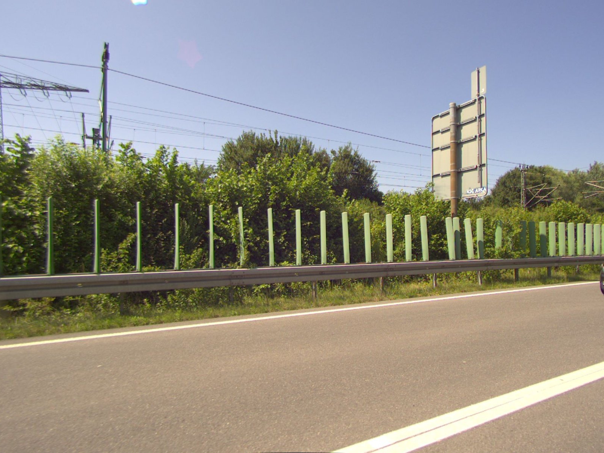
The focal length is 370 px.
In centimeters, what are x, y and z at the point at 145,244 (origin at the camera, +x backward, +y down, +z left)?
(-899, 43, 380)

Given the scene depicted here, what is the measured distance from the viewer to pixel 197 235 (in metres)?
9.99

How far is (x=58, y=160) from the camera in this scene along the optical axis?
27.8ft

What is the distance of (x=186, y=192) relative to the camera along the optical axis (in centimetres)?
1033

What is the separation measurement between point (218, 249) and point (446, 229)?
665 centimetres

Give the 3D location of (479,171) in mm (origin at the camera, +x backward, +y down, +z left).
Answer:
(-12431, -1769, -5913)

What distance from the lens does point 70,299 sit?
7878 mm

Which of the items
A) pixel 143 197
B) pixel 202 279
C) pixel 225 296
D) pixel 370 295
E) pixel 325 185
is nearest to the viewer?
pixel 202 279

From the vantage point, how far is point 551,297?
8593 millimetres

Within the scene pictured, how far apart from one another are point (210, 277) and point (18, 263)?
4028 millimetres

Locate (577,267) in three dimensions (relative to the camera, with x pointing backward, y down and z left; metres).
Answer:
(-14.56, 1.54, -10.77)

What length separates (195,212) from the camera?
400 inches

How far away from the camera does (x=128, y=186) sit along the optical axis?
9.32 meters

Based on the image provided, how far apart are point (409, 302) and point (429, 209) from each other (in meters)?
6.23

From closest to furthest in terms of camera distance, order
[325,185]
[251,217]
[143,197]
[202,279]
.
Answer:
[202,279]
[143,197]
[251,217]
[325,185]

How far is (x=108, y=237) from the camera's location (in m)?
10.2

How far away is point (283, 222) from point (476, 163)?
267 inches

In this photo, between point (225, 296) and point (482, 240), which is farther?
point (482, 240)

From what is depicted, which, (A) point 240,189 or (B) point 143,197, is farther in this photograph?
(A) point 240,189

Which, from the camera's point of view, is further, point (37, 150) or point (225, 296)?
point (37, 150)

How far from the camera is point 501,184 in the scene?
234ft

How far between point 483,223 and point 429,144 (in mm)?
3857

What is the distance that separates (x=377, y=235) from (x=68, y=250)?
10.7 meters
